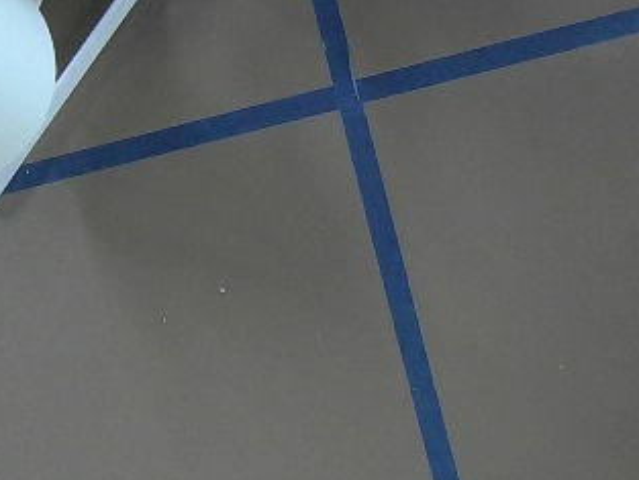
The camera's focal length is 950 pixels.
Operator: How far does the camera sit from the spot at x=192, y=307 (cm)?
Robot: Looks like 37.5 centimeters.
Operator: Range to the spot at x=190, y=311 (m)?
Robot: Roughly 0.375 meters.
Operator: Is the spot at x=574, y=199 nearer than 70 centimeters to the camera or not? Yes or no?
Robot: Yes
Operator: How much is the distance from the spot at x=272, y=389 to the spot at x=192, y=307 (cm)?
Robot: Best guess: 4.5 centimeters.
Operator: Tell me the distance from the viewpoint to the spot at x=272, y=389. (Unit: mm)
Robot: The depth is 371 millimeters.
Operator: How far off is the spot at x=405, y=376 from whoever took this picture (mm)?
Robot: It's roughly 368 millimeters from the lens.
